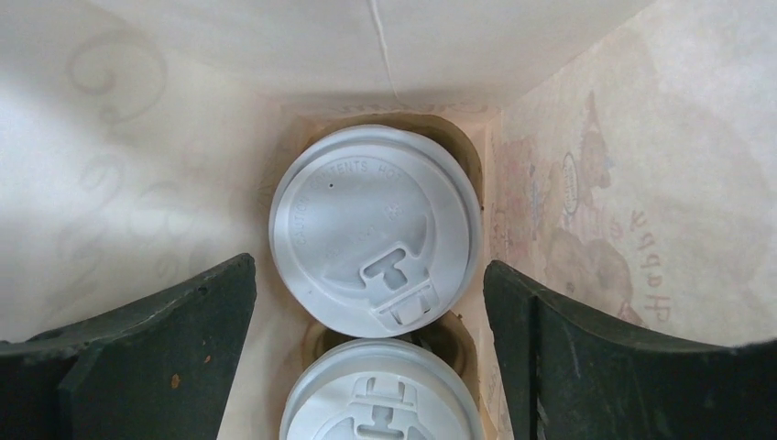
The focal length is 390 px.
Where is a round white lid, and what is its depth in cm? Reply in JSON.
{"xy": [376, 210], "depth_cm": 14.3}
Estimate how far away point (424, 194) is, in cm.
14.0
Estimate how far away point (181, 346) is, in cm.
9.7
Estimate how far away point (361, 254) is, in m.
0.146
